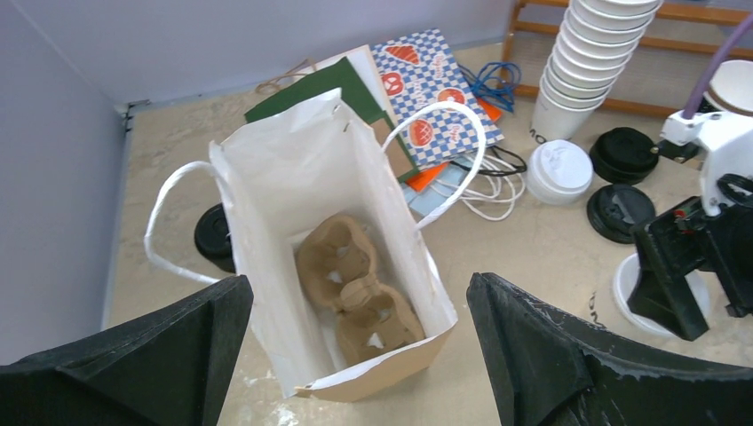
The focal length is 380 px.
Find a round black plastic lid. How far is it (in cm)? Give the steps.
Pixel: (623, 159)
Edges: (598, 138), (649, 174)
Span in pixels = √((649 - 598)² + (174 - 138)²) = 62 px
Physical span ≈ 8.7 cm
Distance from the camera = focal length × physical span / span in pixels = 380 × 8.7 / 62 = 53.3 cm
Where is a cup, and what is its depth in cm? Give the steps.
Pixel: (605, 35)
Edges: (568, 21), (640, 37)
Span in pixels = √((640 - 568)² + (37 - 21)²) = 74 px
Physical span ≈ 7.8 cm
Distance from the camera = focal length × physical span / span in pixels = 380 × 7.8 / 74 = 40.1 cm
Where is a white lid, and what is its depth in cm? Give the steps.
Pixel: (566, 168)
Edges: (559, 139), (569, 191)
Span in pixels = √((569 - 559)² + (191 - 139)²) = 53 px
Physical span ≈ 7.9 cm
Distance from the camera = focal length × physical span / span in pixels = 380 × 7.9 / 53 = 56.6 cm
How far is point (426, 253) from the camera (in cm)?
25.5
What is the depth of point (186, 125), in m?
0.674
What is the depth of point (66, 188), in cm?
54.3
